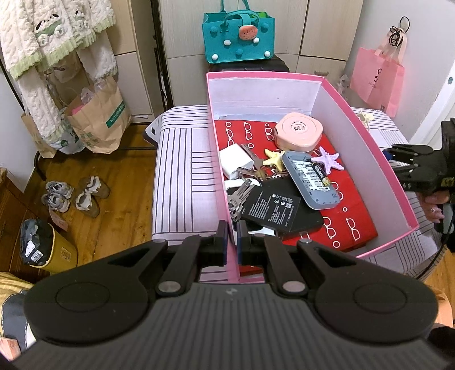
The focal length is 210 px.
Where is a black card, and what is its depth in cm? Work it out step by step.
Position in the image: (267, 207)
Edge pixels: (246, 199), (295, 216)
Apparent size = √((295 − 246)² + (216 − 199)²) = 52 px
Real size ≈ 6.3 cm
Depth = focal length × real size ÷ apparent size = 210 × 6.3 ÷ 52 = 25.4 cm
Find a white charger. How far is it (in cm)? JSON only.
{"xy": [233, 157], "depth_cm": 29.8}
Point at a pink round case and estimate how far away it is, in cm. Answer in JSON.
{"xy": [297, 133], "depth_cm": 31.6}
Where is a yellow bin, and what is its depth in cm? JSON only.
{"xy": [64, 253], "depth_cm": 68.4}
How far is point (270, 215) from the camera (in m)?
0.24
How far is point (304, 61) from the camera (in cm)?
103.5
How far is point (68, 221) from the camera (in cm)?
91.8
